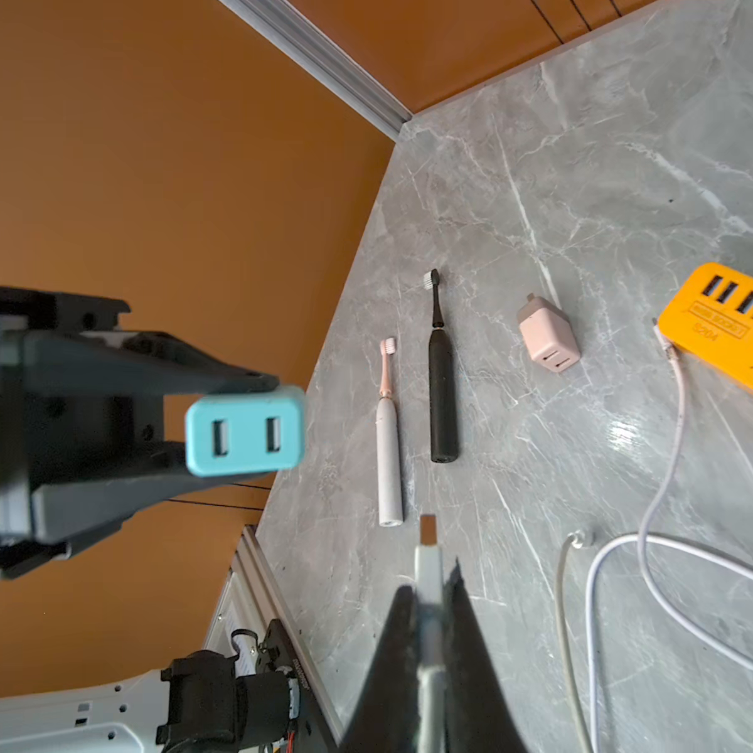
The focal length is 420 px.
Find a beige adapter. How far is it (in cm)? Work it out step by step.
Location: (546, 331)
Endpoints: (533, 294), (561, 371)
Size in pixels = √((561 - 533)² + (371 - 294)²) = 82 px
Real size ≈ 6.2 cm
Distance = focal length × real size / size in pixels = 420 × 6.2 / 82 = 31.8 cm
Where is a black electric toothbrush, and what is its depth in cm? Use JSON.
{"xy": [442, 388], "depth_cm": 42.9}
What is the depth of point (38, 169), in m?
0.51
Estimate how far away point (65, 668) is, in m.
0.64
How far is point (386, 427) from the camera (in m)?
0.48
